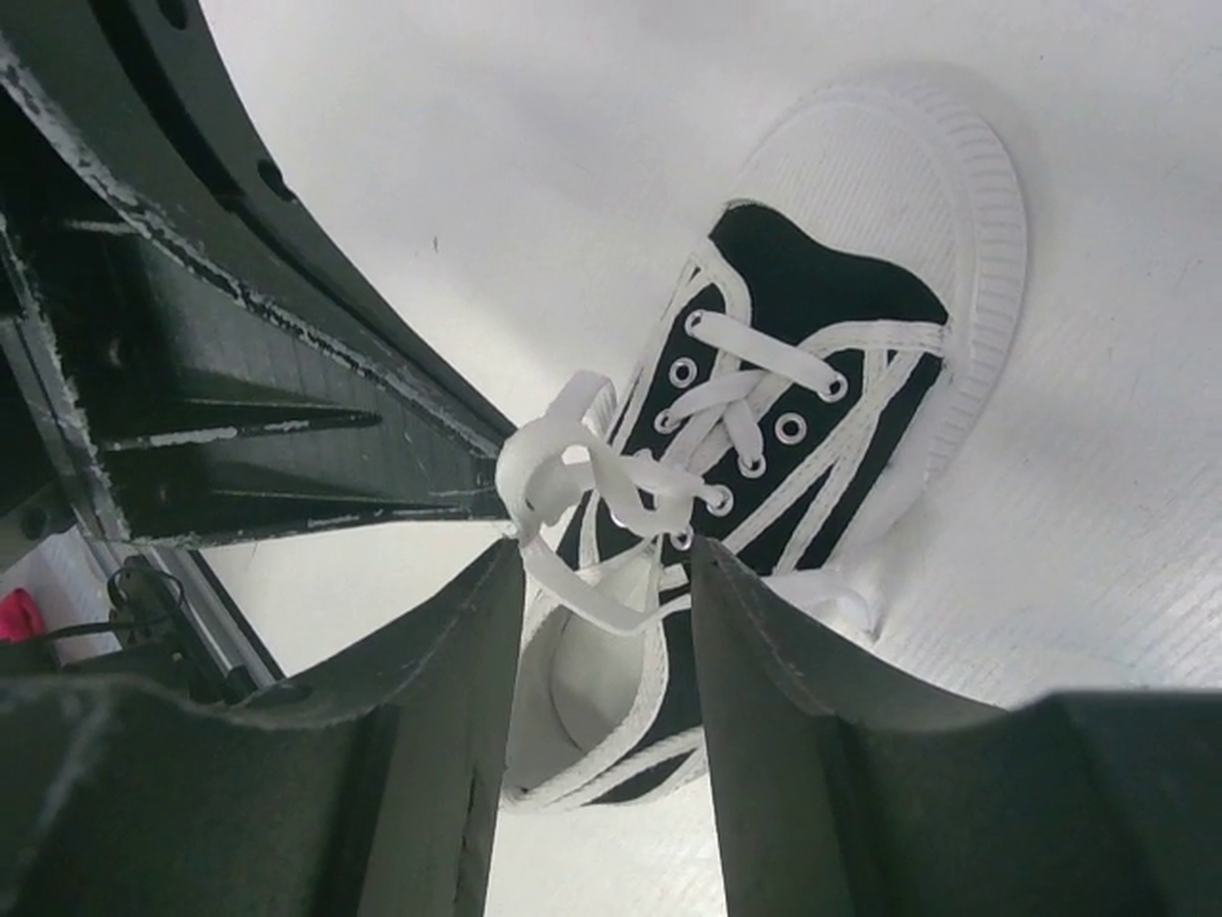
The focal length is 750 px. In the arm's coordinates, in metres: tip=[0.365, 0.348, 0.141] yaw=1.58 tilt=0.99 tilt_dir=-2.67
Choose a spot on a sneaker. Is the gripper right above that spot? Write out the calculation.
Sneaker: pixel (825, 358)
Spot straight below the gripper: (747, 524)
Gap right in the image ~ 0.017 m
Gap up in the image ~ 0.046 m
Image right, in the arm's axes = (cos(yaw), sin(yaw)) = (cos(1.58), sin(1.58)) = (-0.009, 1.000)
Image up, in the arm's axes = (-sin(yaw), cos(yaw)) = (-1.000, -0.009)
Move = gap right * image right + gap up * image up = 0.017 * (-0.009, 1.000) + 0.046 * (-1.000, -0.009) = (-0.046, 0.017) m
Goal = tip + move = (0.365, 0.348) + (-0.046, 0.017) = (0.319, 0.365) m
Distance to move = sqrt((-0.046)**2 + 0.017**2) = 0.049 m
Lined up (within 0.02 m)? 0.049 >= 0.02, so no
